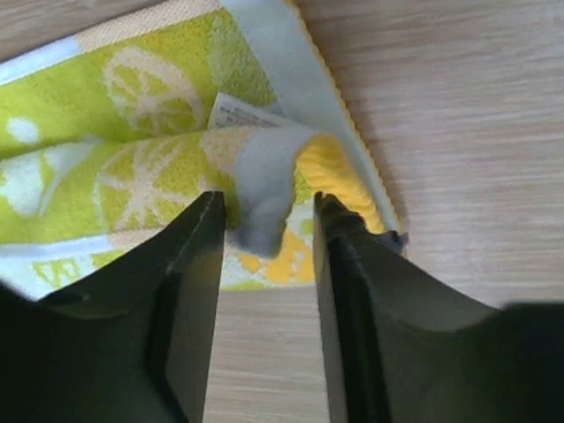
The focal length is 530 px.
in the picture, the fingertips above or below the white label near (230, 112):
below
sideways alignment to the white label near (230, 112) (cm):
left 1.1
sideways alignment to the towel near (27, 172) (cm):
left 9.1
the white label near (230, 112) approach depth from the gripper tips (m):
0.027
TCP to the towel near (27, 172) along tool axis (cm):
3.4
